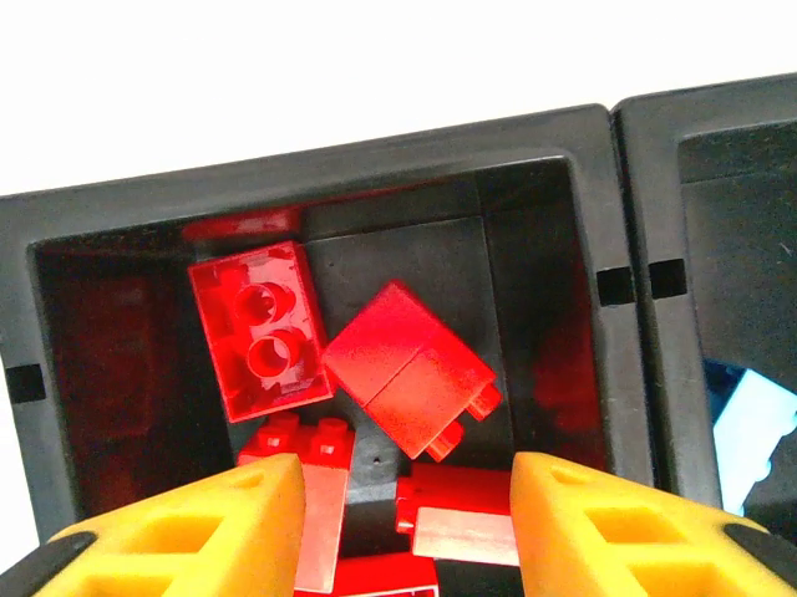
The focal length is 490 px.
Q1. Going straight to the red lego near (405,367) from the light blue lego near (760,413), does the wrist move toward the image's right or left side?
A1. left

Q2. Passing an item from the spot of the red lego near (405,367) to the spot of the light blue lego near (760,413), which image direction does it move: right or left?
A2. right

